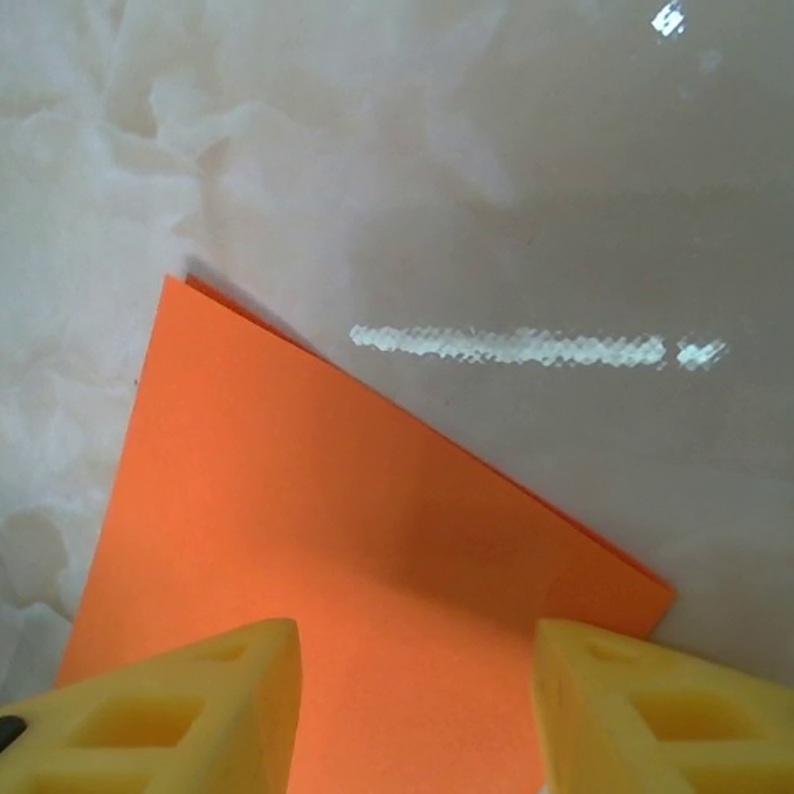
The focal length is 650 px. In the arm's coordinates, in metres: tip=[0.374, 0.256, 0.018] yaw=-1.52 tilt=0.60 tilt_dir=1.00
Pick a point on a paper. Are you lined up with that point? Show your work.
Paper: pixel (333, 513)
Going straight down, the gripper lands at: (446, 626)
Gap right in the image ~ -0.020 m
Gap up in the image ~ 0.015 m
Image right, in the arm's axes = (cos(yaw), sin(yaw)) = (cos(-1.52), sin(-1.52)) = (0.051, -0.999)
Image up, in the arm's axes = (-sin(yaw), cos(yaw)) = (0.999, 0.051)
Move = gap right * image right + gap up * image up = -0.020 * (0.051, -0.999) + 0.015 * (0.999, 0.051) = (0.014, 0.021) m
Goal = tip + move = (0.374, 0.256) + (0.014, 0.021) = (0.388, 0.277) m
Distance to move = sqrt(0.014**2 + 0.021**2) = 0.025 m
Lined up (within 0.02 m)? 0.025 >= 0.02, so no
